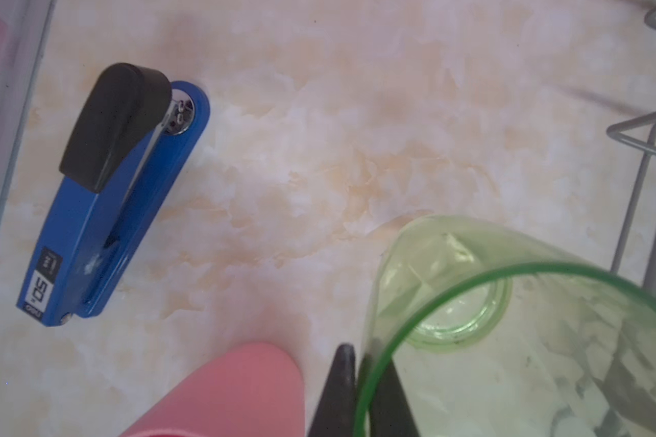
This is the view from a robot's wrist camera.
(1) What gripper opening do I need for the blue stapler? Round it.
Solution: It's about 6 cm across.
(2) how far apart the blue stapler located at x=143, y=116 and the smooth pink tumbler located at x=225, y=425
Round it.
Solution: Estimated: 14 cm.
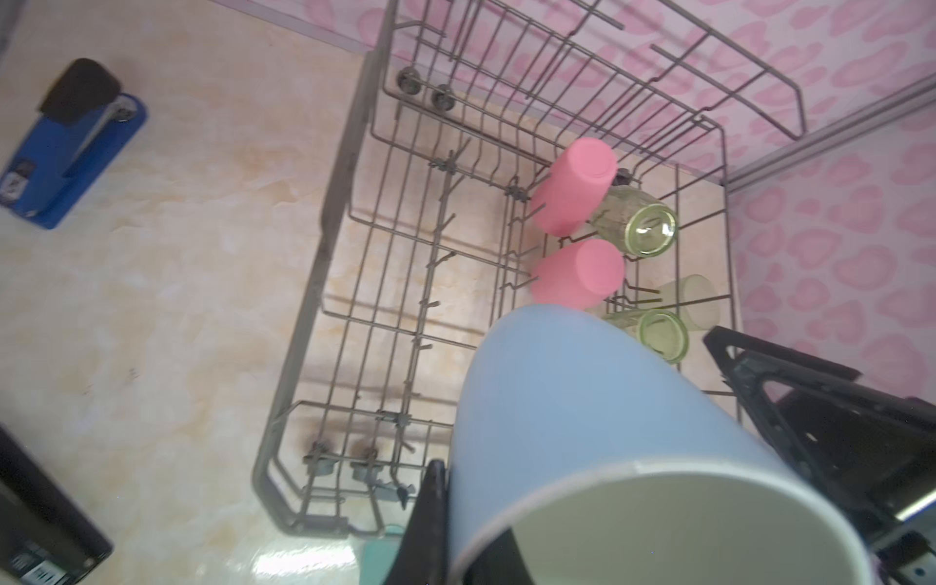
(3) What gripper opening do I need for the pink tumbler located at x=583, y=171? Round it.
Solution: It's about 7 cm across.
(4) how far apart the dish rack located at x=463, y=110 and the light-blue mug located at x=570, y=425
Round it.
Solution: Estimated: 51 cm.
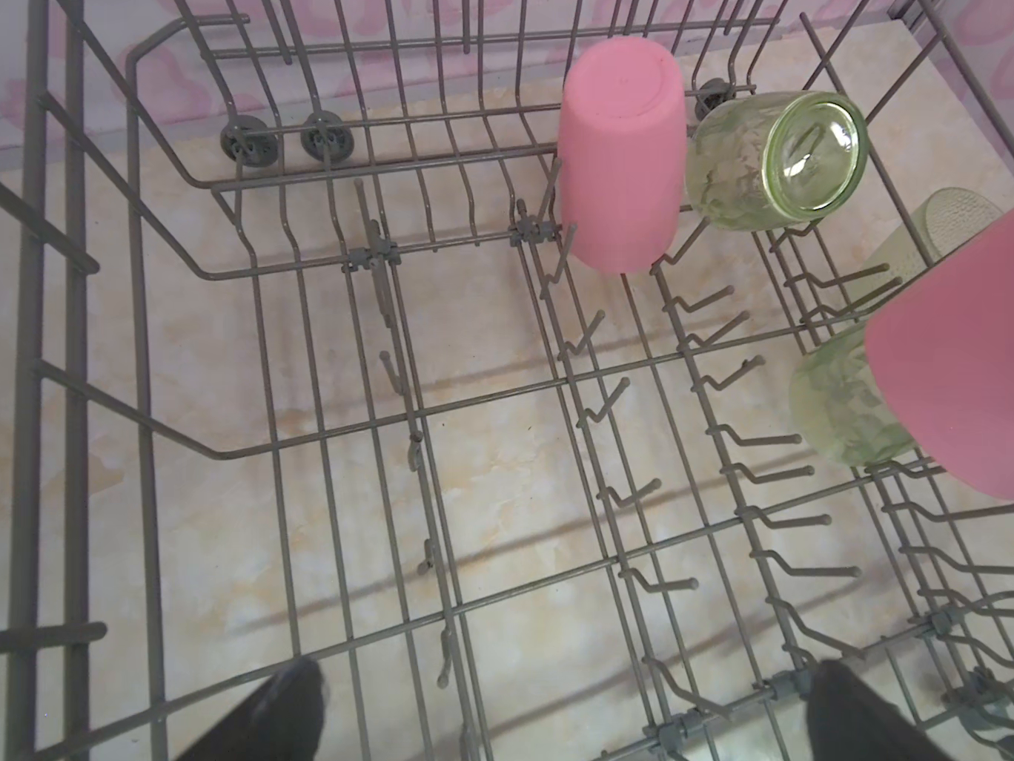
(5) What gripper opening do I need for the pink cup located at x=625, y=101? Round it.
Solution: It's about 7 cm across.
